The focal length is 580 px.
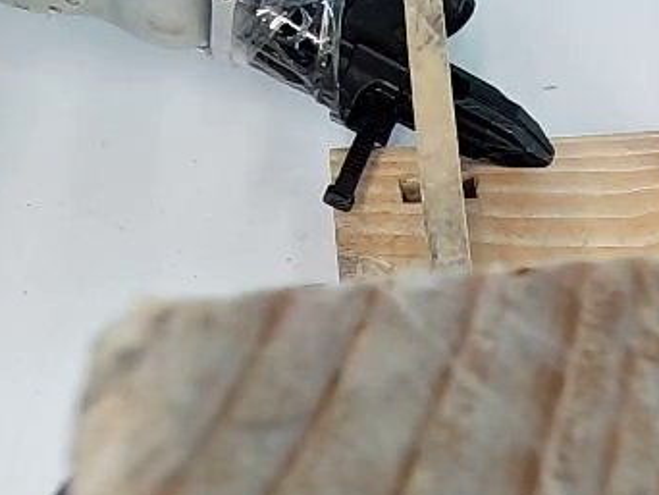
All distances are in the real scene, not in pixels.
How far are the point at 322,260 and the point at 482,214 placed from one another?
0.076m

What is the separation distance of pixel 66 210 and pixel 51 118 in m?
0.051

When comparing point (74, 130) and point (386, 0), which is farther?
point (74, 130)

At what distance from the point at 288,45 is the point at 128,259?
0.388 ft

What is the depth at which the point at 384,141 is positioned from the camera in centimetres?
25.0

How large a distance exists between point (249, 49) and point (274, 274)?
9.5cm

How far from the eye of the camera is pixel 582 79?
29.3 centimetres

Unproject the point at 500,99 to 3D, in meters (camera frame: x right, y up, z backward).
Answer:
(0.072, 0.063, -0.243)

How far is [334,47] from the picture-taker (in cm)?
23.9

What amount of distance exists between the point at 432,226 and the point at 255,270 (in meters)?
0.117

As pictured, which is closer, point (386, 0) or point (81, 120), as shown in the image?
point (386, 0)

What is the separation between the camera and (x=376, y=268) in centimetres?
26.1

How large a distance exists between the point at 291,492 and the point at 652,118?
290mm

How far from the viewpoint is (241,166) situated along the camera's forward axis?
29.5 centimetres

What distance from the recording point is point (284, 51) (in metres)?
0.249

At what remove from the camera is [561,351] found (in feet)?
0.196

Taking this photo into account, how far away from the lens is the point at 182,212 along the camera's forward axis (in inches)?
11.38

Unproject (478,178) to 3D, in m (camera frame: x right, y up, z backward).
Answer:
(0.070, 0.033, -0.269)

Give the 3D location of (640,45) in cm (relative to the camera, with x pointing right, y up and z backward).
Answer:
(16.6, 11.0, -29.8)

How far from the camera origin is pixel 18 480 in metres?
0.250
